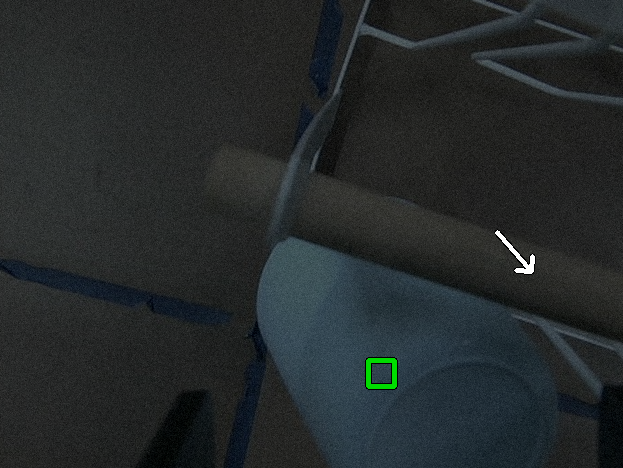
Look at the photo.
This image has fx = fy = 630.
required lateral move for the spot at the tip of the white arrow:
right
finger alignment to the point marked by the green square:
left: 0.6 cm and up: 1.5 cm
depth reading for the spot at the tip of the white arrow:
12.1 cm
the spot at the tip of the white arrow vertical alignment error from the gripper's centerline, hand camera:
up: 4.4 cm
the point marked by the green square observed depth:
14.4 cm
